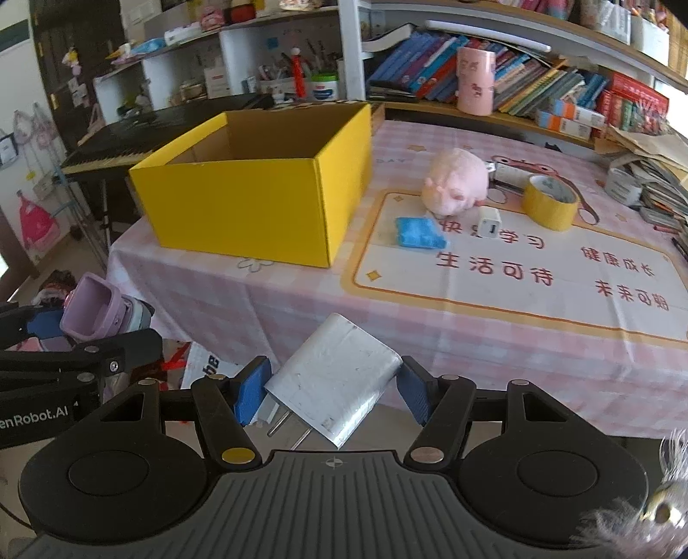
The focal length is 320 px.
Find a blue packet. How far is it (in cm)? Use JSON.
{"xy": [419, 232], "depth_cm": 32.5}
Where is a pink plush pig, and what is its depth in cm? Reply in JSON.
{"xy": [456, 183], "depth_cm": 32.9}
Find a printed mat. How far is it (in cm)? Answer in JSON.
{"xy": [538, 275], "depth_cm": 29.0}
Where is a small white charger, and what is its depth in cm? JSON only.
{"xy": [490, 224], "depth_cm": 32.7}
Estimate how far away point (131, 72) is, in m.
1.032
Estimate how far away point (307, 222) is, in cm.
28.6
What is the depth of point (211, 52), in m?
0.945
